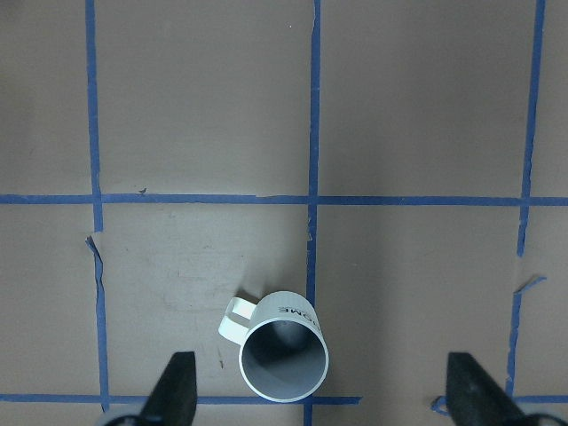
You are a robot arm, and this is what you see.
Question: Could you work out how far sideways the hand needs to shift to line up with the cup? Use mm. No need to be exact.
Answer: left by 23

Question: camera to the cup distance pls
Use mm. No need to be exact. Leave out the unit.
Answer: 471

